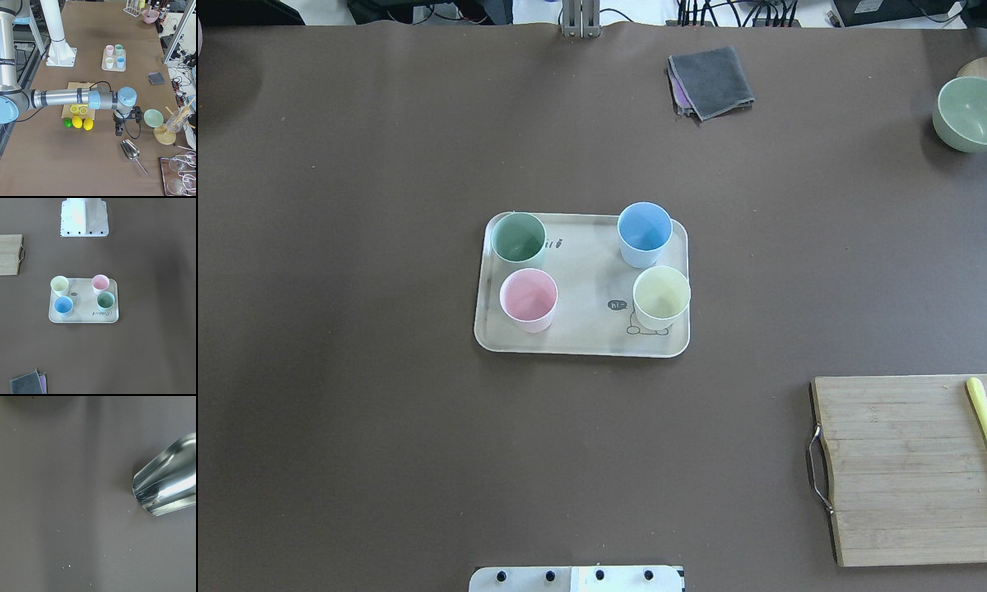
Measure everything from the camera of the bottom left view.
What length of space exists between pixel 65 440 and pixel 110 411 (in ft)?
0.276

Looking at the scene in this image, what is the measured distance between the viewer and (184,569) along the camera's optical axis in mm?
333

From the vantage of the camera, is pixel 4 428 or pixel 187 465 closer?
pixel 187 465

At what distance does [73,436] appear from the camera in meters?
0.335

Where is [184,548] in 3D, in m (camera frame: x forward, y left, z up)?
(0.330, -0.139, -0.088)

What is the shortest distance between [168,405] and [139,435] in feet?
0.210

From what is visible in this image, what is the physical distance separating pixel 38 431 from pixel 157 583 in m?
0.312

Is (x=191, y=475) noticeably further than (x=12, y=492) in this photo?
No

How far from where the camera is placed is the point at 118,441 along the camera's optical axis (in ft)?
1.079

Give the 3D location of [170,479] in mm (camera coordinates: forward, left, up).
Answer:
(299, -107, 22)

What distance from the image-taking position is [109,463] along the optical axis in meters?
0.332

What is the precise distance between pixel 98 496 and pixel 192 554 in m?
0.178

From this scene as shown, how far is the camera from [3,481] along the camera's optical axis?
350 millimetres

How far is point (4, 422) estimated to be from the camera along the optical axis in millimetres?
344

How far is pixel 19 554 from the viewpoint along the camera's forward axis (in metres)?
0.356

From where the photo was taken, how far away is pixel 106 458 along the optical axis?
0.332 meters

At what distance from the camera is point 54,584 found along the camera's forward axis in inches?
13.95

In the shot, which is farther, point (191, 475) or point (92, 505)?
point (92, 505)

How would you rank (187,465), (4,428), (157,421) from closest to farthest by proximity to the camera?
(187,465) < (157,421) < (4,428)

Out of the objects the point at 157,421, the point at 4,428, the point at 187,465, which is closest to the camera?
the point at 187,465

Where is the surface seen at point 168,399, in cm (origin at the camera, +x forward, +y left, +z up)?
(31.7, -11.0, 14.8)

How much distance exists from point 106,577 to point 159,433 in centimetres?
24.7

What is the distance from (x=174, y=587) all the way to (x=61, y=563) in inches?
7.41
